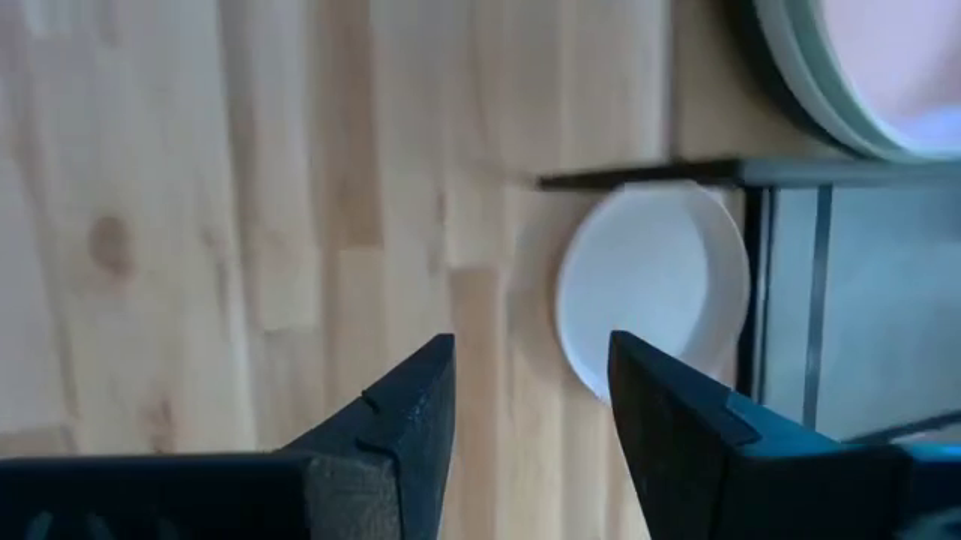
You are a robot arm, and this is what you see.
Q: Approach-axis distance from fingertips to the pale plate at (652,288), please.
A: 28.4 centimetres
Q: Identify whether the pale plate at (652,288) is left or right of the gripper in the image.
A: right
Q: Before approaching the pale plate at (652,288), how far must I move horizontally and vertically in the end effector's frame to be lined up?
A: right 12.5 centimetres, then down 10.3 centimetres
